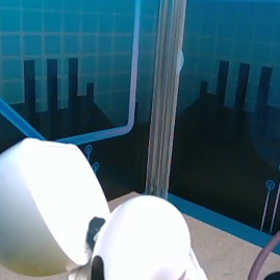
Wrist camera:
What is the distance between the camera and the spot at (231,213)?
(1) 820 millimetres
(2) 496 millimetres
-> (1)
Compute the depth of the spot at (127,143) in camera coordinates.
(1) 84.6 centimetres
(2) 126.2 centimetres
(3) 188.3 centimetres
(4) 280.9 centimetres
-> (1)
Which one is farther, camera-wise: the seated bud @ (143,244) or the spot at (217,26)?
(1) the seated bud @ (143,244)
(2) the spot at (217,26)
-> (2)
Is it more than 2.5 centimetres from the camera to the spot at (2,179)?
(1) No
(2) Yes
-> (2)
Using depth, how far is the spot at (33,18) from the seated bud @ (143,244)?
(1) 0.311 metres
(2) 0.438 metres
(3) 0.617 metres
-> (3)
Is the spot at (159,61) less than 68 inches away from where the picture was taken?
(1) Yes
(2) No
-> (1)
